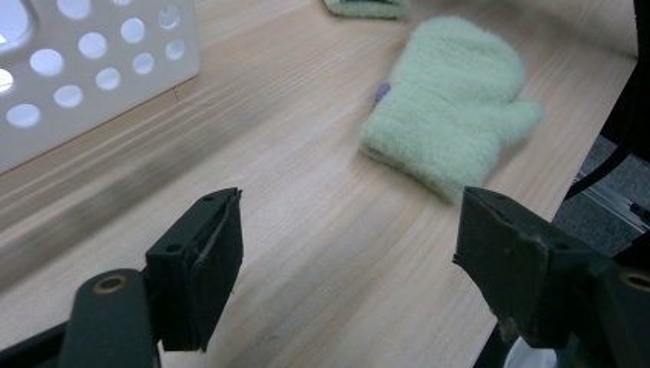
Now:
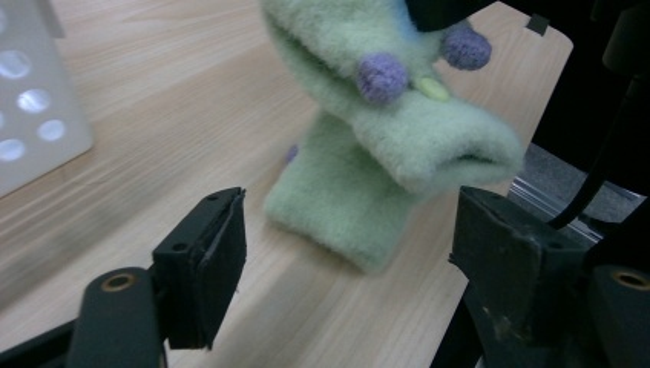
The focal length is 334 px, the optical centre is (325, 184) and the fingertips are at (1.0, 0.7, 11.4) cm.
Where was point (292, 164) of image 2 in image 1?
[387, 97]
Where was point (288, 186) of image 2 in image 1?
[386, 116]
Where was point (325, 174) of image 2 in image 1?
[421, 107]
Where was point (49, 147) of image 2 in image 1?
[170, 67]
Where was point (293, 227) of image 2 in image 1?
[389, 155]
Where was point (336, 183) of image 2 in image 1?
[431, 116]
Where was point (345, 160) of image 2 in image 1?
[439, 96]
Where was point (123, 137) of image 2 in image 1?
[224, 66]
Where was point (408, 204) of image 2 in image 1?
[499, 142]
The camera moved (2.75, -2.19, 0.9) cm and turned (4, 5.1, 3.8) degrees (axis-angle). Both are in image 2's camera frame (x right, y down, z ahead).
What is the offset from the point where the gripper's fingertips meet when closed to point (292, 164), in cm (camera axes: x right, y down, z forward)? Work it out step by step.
Match in image 1: (387, 97)
Lens distortion: small
With the camera's turn undone = (387, 97) rotated by (-4, -5.1, -3.8) degrees = (351, 120)
Shift in x = 351 - 292 = 59 px
Pixels from centre = 351 - 325 = 26 px
Depth = (focal length * move right - pixels from centre * move ahead) / shift = (334 * 2.75 - 26 * 0.9) / 59 = (918.5 - 23.4) / 59 = 895.1 / 59 = 15.2 cm
Right of the camera = (x - centre x) * depth / focal length = (292 - 325) * 15.2 / 334 = -1.5 cm
Down from the camera = (y - centre y) * depth / focal length = (164 - 184) * 15.2 / 334 = -0.9 cm
From the fingertips = (right, down, depth) - fingertips = (-1.5, -0.9, 15.2) - (1.0, 0.7, 11.4) = (-2.5, -1.6, 3.8) cm
Between the fingers? no
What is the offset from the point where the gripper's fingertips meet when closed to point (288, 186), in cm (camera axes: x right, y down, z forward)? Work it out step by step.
Match in image 1: (386, 116)
Lens distortion: small
With the camera's turn undone = (386, 116) rotated by (-4, -5.1, -3.8) degrees = (351, 138)
Shift in x = 351 - 288 = 63 px
Pixels from centre = 351 - 325 = 26 px
Depth = (focal length * move right - pixels from centre * move ahead) / shift = (334 * 2.75 - 26 * 0.9) / 63 = (918.5 - 23.4) / 63 = 895.1 / 63 = 14.2 cm
Right of the camera = (x - centre x) * depth / focal length = (288 - 325) * 14.2 / 334 = -1.6 cm
Down from the camera = (y - centre y) * depth / focal length = (186 - 184) * 14.2 / 334 = 0.1 cm
From the fingertips = (right, down, depth) - fingertips = (-1.6, 0.1, 14.2) - (1.0, 0.7, 11.4) = (-2.6, -0.6, 2.8) cm
Between the fingers? no
